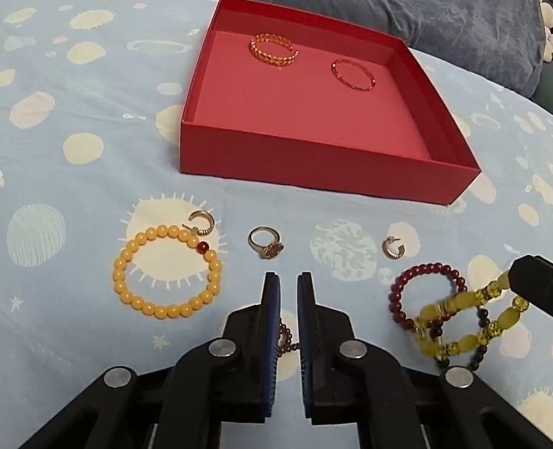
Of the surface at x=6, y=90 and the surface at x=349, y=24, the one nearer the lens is the surface at x=6, y=90.
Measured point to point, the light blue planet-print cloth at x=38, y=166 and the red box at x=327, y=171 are 22.1 cm apart.
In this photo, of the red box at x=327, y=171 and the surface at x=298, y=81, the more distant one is the surface at x=298, y=81.
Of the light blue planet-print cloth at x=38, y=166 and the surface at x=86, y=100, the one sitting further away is the surface at x=86, y=100.
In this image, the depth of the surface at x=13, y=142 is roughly 21.5 cm.
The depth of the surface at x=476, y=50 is 87.2 cm.
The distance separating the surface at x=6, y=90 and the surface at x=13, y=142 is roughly 8.5 cm.
